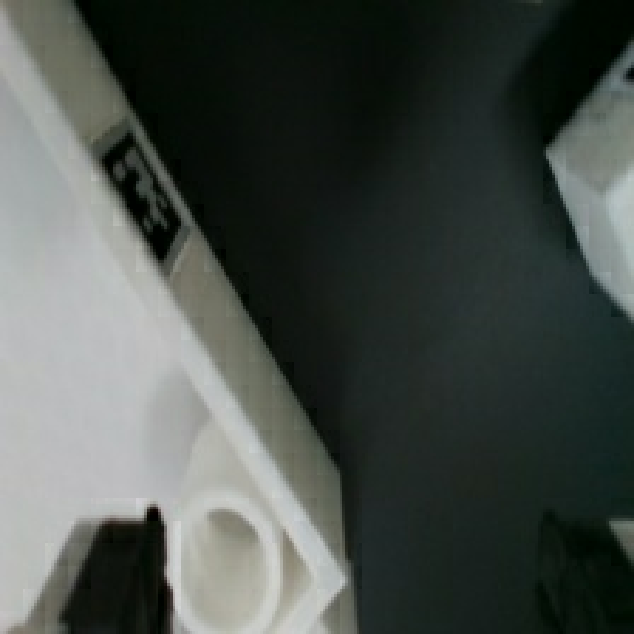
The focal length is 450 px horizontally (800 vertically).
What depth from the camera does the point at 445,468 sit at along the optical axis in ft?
0.537

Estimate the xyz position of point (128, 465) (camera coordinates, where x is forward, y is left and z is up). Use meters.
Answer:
(0.155, 0.066, -0.030)

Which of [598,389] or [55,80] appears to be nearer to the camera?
[55,80]

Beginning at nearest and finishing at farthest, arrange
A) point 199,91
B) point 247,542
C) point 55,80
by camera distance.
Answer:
point 55,80, point 199,91, point 247,542

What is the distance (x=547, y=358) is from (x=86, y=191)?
0.145 metres

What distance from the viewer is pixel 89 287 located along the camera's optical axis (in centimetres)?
14.1

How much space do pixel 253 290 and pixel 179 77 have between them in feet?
0.139

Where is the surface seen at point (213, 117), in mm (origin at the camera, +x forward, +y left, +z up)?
(134, 32, 33)

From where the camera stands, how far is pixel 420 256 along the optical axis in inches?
5.72

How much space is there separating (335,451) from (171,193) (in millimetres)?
74

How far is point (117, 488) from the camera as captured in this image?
0.156 metres

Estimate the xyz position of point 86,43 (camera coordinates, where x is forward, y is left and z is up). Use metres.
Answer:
(0.127, 0.066, 0.043)

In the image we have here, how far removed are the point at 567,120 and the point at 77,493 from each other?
6.90 inches

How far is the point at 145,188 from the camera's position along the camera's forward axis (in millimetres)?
126

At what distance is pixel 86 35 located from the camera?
12.8 centimetres

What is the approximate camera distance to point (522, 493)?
0.548 ft

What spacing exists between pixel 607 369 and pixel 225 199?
0.135 meters

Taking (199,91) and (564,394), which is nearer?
(199,91)

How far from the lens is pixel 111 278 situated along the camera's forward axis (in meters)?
0.141

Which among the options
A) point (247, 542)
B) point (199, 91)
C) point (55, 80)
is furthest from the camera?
point (247, 542)

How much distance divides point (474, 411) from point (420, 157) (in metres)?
0.056

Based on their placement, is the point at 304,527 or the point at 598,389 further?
the point at 598,389

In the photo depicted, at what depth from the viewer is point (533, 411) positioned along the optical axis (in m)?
0.160
